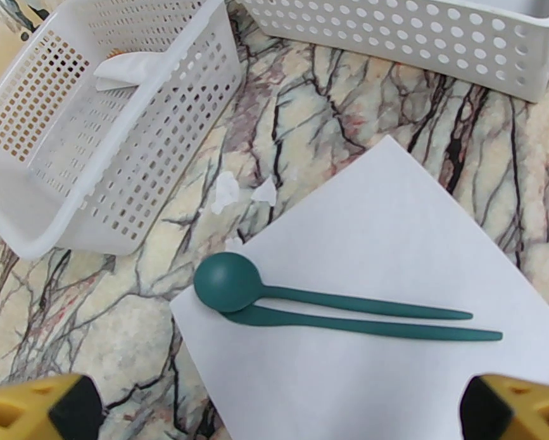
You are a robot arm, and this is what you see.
Q1. The surface at 296,97: more than 15 cm from the lens or not? (Y/N)
A1. Y

Q2. Compute the norm of the vector from the surface at 296,97 to the surface at 288,51.
A2. Approximately 6.3 cm

Q3. checking depth order, the surface at 313,222 or the surface at 288,51 nearer the camera?
A3. The surface at 313,222

Q4. Give me the depth of the surface at 112,364.
A4. Approximately 30.2 cm

Q5. What distance is the surface at 395,256 from the camera at?
A5. Approximately 24.7 cm

Q6. How do the surface at 498,23 and the surface at 273,268 compare, which is closer to the camera?
A6. The surface at 498,23

Q7. How far would I have to move to get from the surface at 112,364 to the surface at 498,23 in a straight line?
A7. Approximately 35.8 cm

Q8. Please compute the straight-line distance between the surface at 313,222 and the surface at 273,268.
A8. Approximately 4.0 cm

